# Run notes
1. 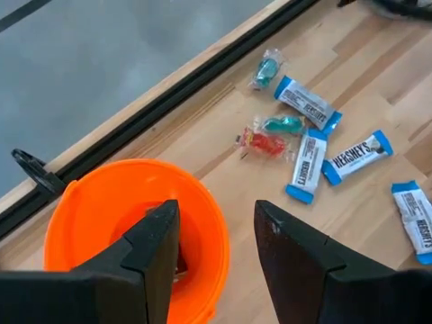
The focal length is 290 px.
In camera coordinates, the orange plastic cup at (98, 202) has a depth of 25.8 cm.
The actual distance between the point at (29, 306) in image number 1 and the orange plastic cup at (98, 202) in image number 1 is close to 24.0 cm.
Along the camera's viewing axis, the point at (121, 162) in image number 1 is 24.2 cm out.
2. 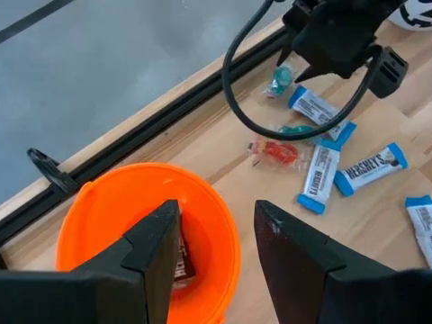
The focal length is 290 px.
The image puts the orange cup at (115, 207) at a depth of 26.5 cm.
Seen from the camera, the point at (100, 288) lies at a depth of 3.5 cm.
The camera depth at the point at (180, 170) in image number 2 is 24.8 cm.
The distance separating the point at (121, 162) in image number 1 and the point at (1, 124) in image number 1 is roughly 139.1 cm.
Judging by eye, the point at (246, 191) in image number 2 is 36.3 cm from the camera.
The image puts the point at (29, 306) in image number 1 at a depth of 3.4 cm.
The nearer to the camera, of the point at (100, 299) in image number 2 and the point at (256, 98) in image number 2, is the point at (100, 299) in image number 2.
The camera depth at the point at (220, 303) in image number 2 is 22.0 cm.
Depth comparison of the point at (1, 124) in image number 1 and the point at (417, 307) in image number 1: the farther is the point at (1, 124) in image number 1.
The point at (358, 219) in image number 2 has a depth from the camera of 35.8 cm.
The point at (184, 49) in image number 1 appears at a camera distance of 142.5 cm.
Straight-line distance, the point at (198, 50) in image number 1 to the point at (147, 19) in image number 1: 32.7 cm.
